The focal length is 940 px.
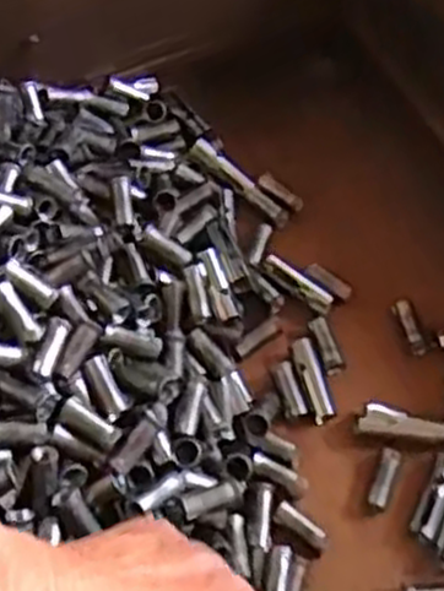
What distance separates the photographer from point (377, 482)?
406 millimetres

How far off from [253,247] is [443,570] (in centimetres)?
16.6

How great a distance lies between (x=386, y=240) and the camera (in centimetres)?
47.0

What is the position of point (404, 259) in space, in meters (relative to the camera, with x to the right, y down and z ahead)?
(0.090, -0.018, 0.464)

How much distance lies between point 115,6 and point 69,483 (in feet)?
0.743

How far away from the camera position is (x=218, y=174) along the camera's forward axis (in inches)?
18.52

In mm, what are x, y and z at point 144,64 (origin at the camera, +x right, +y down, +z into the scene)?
(-42, -124, 490)

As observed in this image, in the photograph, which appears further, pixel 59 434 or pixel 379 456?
pixel 379 456

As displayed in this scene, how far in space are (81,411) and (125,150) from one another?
147 mm

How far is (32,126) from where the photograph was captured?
0.436 metres

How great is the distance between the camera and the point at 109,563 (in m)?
0.314

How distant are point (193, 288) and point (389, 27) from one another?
23.7cm

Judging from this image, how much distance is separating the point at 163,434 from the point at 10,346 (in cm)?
7.0

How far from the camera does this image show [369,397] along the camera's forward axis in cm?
42.6

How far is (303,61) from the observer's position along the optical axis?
1.786ft

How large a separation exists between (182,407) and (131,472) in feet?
0.108

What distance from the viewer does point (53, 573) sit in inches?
11.73

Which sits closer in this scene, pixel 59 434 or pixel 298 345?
pixel 59 434

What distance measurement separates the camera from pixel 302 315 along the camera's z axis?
1.455 ft

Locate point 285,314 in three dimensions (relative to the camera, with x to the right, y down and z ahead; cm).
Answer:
(2.9, 0.8, 44.2)

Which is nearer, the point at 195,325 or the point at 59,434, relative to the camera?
the point at 59,434
